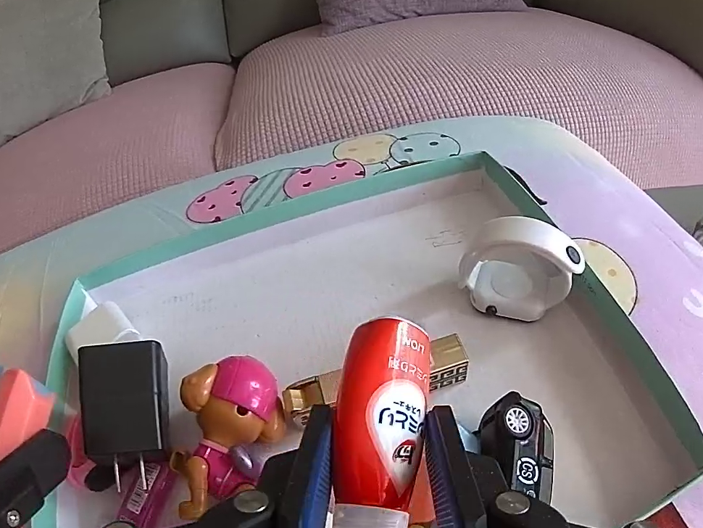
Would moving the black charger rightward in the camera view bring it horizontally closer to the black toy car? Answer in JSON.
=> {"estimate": "yes"}
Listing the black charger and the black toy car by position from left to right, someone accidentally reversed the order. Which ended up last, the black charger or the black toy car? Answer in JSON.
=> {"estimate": "the black charger"}
